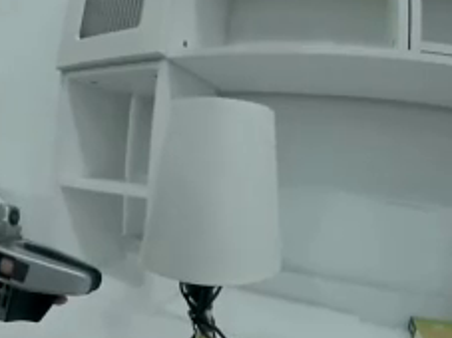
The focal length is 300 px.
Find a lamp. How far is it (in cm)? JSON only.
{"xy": [214, 187], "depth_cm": 27.2}
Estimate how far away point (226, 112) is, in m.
0.270
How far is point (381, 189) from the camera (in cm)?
65.3
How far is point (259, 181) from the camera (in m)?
0.286
